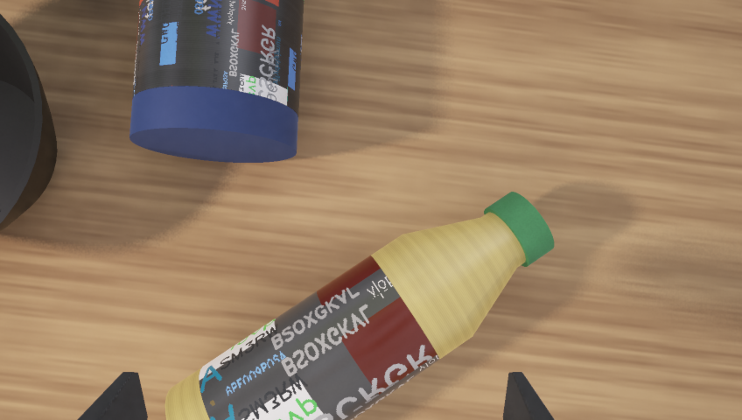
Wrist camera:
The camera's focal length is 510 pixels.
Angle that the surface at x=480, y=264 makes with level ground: 21°
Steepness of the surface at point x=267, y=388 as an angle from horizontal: 14°
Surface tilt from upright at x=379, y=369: 64°
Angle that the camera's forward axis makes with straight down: 6°
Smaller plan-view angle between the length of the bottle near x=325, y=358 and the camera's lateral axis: 33°
